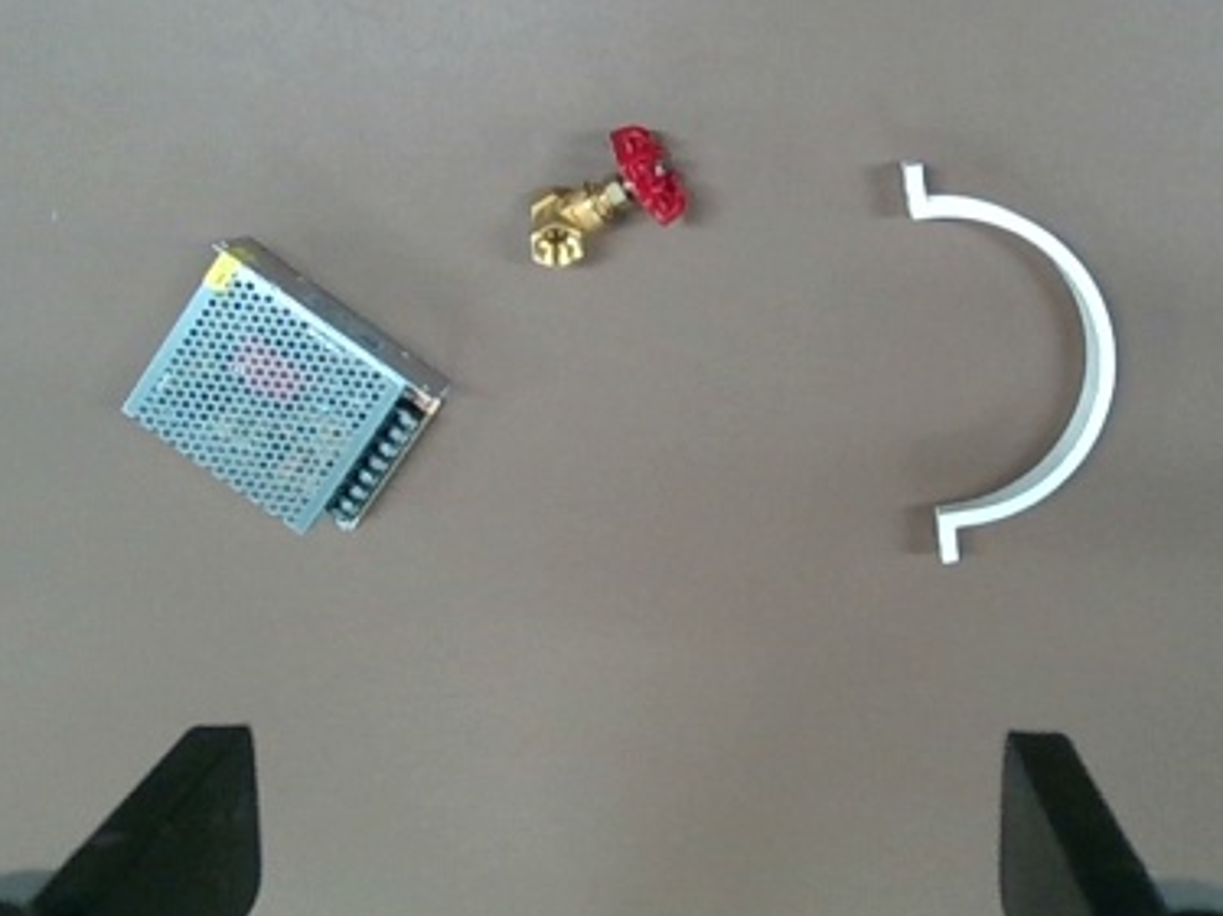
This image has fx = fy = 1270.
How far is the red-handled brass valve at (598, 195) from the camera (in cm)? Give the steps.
Physical span: about 7.4 cm
Edge pixels: (532, 224), (670, 165)
Span in the image = sqrt((670 - 532)^2 + (224 - 165)^2) = 150 px
Depth = focal length * physical span / span in the image = 1270 * 7.4 / 150 = 62.7 cm
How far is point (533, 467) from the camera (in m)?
0.656
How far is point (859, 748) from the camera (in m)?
0.674
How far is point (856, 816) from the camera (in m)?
0.681
